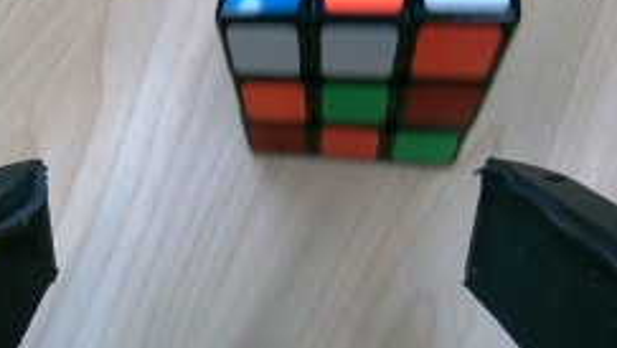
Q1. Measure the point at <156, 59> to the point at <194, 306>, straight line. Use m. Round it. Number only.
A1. 0.08

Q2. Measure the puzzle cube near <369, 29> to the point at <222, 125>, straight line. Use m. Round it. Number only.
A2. 0.07

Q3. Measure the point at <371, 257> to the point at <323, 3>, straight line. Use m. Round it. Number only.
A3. 0.07

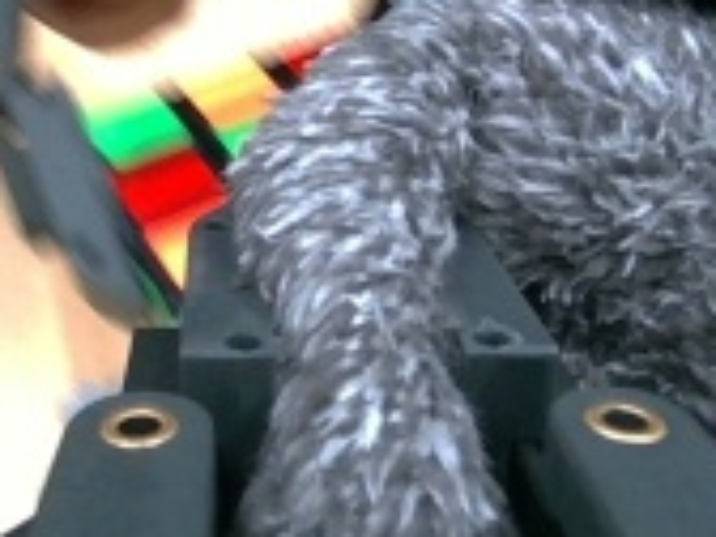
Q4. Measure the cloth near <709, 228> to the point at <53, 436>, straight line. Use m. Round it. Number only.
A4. 0.19

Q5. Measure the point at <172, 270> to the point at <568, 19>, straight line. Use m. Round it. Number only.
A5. 0.07

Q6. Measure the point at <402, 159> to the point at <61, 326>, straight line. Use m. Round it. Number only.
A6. 0.21

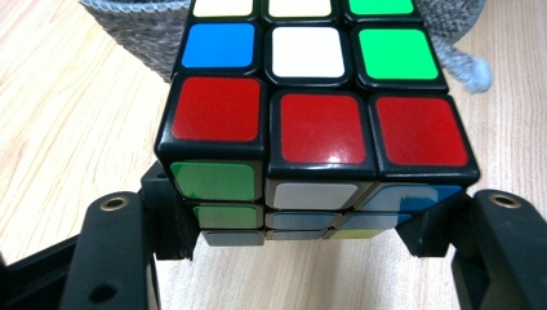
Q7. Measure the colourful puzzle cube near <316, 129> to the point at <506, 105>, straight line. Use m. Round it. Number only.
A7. 0.17

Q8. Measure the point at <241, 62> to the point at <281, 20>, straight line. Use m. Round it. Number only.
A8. 0.02

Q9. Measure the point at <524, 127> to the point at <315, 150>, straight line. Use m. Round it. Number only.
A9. 0.17

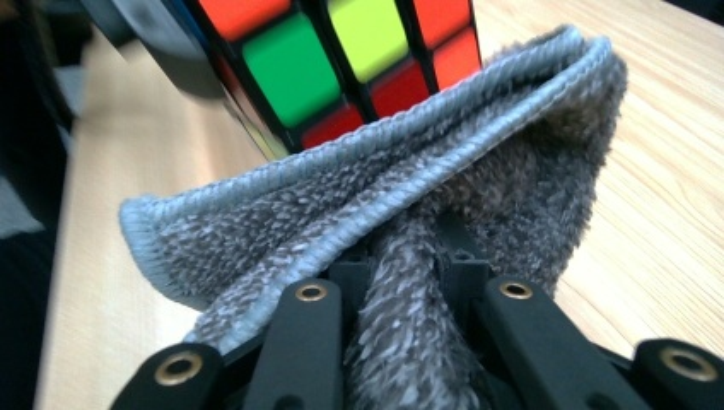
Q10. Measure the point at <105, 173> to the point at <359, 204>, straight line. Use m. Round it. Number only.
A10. 0.22

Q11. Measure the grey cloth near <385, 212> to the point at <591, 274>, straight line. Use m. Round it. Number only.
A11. 0.16

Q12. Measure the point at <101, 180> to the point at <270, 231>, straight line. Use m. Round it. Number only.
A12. 0.20

